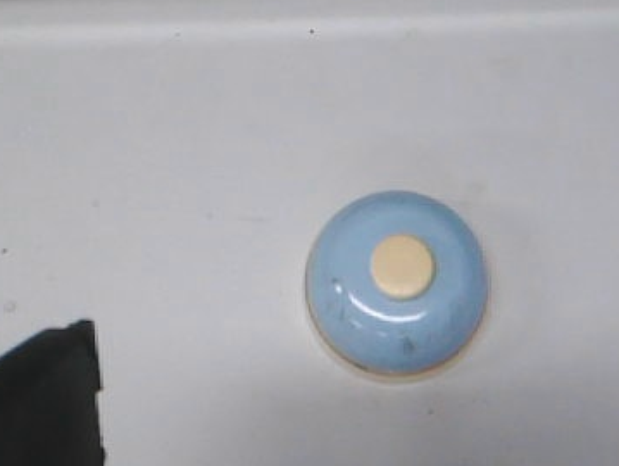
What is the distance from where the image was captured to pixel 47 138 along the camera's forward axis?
0.313m

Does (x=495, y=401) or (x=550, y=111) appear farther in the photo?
(x=550, y=111)

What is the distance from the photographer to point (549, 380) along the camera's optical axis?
28.3 cm

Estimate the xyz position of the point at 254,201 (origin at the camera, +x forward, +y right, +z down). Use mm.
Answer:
(304, -20, -11)

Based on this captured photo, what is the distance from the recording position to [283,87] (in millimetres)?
316

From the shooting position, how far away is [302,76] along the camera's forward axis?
1.039 feet

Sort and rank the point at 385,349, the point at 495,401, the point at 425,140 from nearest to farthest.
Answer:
the point at 385,349, the point at 495,401, the point at 425,140

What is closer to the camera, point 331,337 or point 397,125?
point 331,337

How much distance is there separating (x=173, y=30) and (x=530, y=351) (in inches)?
6.96

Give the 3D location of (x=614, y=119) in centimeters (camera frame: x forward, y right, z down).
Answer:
(30.6, 11.4, -4.2)

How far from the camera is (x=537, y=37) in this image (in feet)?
1.040

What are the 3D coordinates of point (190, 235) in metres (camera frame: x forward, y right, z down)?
(0.301, -0.041, 0.001)

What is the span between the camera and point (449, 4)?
32.2 cm

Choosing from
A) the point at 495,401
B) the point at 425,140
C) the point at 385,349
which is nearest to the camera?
the point at 385,349

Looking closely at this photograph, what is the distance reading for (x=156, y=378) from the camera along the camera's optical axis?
0.949 feet

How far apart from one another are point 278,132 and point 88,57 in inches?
3.01

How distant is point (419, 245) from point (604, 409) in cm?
8.8

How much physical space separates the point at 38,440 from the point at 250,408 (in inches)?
7.84

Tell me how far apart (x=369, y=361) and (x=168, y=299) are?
0.245 ft

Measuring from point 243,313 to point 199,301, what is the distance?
0.016 metres

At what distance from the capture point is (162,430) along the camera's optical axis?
28.4 centimetres

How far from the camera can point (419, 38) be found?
1.047ft

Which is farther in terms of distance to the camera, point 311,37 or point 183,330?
point 311,37
